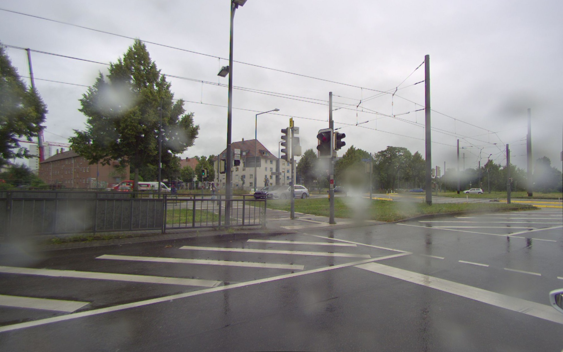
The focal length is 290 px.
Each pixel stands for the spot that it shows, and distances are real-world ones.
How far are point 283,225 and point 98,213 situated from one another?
4.86 m

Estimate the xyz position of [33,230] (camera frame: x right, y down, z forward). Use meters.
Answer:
(-5.03, 1.00, 5.80)

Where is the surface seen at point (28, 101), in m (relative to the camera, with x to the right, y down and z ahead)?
(-20.95, -5.99, 23.67)

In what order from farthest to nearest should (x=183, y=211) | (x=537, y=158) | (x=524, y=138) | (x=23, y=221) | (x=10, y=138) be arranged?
(x=537, y=158) → (x=524, y=138) → (x=10, y=138) → (x=183, y=211) → (x=23, y=221)

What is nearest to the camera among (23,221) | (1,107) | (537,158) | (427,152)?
(23,221)

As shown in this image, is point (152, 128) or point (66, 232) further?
point (152, 128)

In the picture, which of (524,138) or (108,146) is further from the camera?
(524,138)

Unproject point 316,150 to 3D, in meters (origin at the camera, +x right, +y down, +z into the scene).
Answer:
(1.14, -0.91, 10.08)

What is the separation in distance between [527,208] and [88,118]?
33.2 metres

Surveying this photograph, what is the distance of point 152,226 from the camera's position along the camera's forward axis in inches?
273

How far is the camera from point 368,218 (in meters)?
11.0

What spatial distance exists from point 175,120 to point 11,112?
41.0ft

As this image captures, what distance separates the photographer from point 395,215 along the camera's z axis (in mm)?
10877

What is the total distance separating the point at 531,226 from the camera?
912cm

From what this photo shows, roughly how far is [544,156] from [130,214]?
9560 cm

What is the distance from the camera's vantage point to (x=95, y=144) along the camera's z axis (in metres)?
26.5

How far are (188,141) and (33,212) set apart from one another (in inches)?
998

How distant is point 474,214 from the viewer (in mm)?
11998

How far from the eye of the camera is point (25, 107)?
22.6 metres

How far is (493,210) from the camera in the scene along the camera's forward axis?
13.5 m

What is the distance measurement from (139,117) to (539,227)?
1117 inches

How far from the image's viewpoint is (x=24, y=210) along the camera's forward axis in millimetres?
5738

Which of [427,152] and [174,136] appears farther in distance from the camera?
[174,136]
